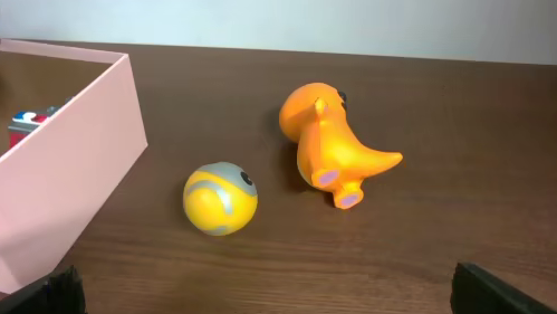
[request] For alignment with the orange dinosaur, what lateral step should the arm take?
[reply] right 6.5 cm
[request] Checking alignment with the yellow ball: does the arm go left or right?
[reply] left
